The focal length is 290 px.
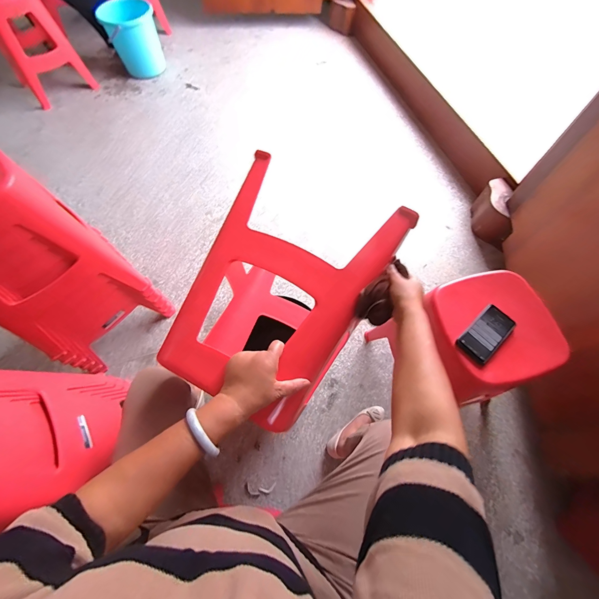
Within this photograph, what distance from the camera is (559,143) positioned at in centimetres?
108.1

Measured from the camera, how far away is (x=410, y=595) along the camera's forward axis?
18.4cm

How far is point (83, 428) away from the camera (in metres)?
0.690

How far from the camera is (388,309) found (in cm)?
54.3

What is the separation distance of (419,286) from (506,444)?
904 millimetres

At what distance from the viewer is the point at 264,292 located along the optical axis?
85.3cm

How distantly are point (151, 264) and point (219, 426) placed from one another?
112.5 cm

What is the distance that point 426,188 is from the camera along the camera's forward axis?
1580 mm

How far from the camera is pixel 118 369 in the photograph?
111.1cm

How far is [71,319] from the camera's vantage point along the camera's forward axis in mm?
872

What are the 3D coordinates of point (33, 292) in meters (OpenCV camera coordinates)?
(-0.679, -0.018, 0.748)

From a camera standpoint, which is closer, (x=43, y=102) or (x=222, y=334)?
(x=222, y=334)

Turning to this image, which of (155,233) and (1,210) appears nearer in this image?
(1,210)

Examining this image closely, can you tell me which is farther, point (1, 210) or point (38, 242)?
point (38, 242)

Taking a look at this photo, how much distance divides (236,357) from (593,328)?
3.567ft

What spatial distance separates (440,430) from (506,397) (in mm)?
1061

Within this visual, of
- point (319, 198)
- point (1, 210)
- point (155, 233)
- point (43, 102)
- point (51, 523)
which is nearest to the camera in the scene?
point (51, 523)

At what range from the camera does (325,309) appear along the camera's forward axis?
52.6cm

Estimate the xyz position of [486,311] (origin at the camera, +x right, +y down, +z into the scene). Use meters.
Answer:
(0.481, 0.031, 0.752)

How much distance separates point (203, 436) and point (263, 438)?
26.66 inches

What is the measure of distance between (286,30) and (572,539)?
3.173m

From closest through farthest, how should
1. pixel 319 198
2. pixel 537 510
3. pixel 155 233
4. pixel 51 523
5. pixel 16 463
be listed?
pixel 51 523
pixel 16 463
pixel 537 510
pixel 155 233
pixel 319 198

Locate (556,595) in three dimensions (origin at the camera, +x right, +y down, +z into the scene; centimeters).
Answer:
(70.5, 81.3, 80.3)
